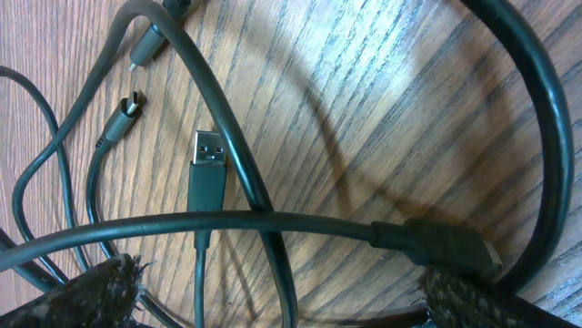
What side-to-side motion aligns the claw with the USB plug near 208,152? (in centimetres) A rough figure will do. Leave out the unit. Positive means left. 3
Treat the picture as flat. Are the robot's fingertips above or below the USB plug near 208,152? below
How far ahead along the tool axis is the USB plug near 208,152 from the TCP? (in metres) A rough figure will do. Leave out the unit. 0.04
